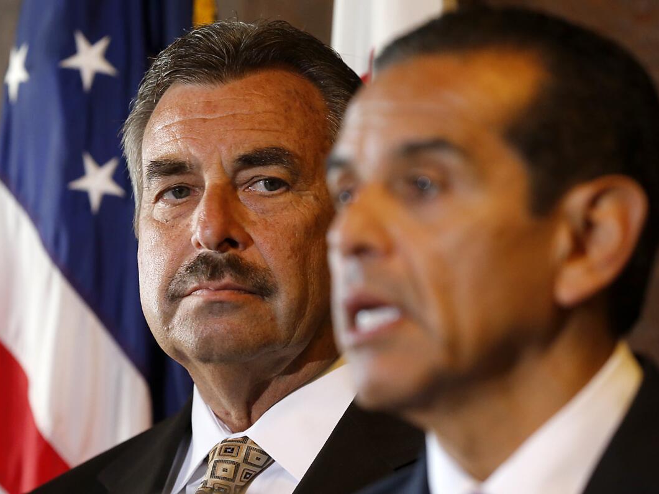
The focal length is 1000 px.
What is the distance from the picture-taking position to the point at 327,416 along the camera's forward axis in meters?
2.15

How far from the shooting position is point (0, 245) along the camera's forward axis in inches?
126

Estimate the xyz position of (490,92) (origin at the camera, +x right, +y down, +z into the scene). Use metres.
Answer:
(0.19, -0.19, 1.20)

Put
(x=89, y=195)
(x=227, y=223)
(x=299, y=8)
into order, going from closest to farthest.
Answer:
(x=227, y=223) → (x=89, y=195) → (x=299, y=8)

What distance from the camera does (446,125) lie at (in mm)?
1193

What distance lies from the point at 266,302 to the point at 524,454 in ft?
3.31

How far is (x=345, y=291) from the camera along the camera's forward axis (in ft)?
3.93

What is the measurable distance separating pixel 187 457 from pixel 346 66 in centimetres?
100

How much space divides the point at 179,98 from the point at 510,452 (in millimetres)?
1367

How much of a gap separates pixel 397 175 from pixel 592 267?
0.26 m

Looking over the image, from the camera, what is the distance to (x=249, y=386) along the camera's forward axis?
218cm

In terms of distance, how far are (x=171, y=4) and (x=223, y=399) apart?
1.60m

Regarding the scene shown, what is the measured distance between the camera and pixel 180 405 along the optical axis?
3256mm

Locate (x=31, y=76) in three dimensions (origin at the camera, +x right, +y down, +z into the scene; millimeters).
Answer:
(-953, -545, 3206)

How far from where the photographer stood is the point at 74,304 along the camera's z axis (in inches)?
124

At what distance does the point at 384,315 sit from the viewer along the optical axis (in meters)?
1.19

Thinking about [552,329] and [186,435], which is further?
[186,435]

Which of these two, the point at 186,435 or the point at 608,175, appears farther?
the point at 186,435

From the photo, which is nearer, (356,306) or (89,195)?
(356,306)

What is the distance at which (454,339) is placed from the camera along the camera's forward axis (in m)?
1.16

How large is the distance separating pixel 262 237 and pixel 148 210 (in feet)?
1.02

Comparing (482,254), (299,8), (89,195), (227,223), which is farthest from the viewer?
(299,8)

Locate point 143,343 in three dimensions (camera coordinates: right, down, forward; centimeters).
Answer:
(-60, 31, 321)
